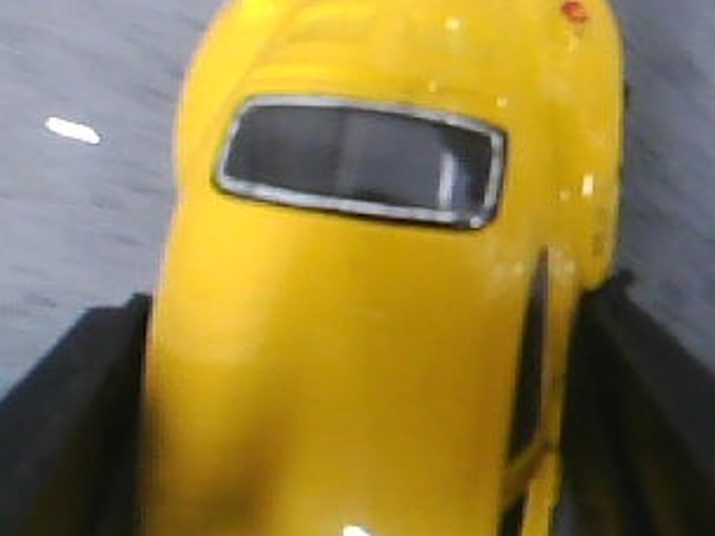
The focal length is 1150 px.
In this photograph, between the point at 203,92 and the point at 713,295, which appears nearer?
the point at 203,92

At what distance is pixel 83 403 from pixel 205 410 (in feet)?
0.039

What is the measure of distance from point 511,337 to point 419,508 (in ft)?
0.055

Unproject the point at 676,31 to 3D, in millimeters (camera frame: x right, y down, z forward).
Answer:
(55, -41, 197)

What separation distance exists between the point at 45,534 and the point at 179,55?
0.161m

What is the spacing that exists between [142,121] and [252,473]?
0.150 m

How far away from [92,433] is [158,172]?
146mm

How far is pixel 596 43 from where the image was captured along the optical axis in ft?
0.405

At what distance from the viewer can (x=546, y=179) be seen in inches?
4.44

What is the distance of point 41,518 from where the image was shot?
3.46 inches

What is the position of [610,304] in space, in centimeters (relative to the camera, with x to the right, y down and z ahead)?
(2.5, 0.4, 11.6)

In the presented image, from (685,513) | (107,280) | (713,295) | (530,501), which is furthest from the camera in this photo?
(107,280)

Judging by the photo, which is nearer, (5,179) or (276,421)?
(276,421)

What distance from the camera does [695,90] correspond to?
197 mm

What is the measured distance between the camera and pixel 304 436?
10.4 centimetres

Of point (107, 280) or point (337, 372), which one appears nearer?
point (337, 372)

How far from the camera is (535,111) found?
113mm

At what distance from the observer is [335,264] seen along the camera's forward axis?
0.104 metres

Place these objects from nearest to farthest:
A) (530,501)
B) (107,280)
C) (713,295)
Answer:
(530,501), (713,295), (107,280)

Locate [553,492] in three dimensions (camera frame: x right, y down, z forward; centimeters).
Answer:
(2.0, 2.2, 11.9)

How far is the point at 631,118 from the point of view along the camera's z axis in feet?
0.663

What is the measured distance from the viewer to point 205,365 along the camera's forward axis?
0.350 feet
